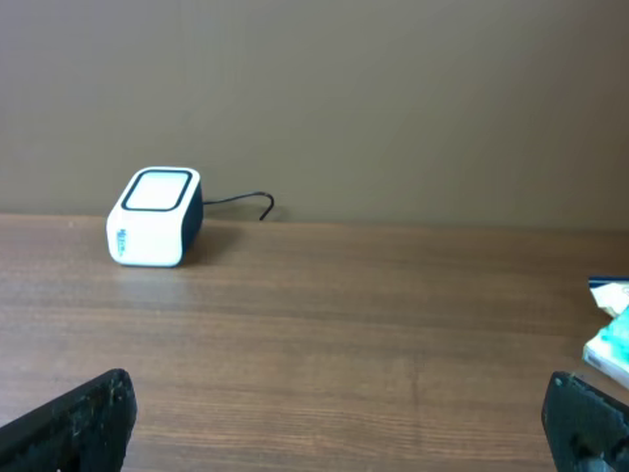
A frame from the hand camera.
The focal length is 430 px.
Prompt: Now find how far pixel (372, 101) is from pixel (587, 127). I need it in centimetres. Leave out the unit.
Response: 29.8

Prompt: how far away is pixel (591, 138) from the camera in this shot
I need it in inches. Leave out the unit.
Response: 22.1

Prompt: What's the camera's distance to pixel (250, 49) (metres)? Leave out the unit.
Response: 0.555

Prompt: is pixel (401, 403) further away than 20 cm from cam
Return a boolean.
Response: true

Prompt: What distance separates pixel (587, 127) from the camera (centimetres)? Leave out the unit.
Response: 55.8

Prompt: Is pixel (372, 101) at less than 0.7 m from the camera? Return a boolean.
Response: true

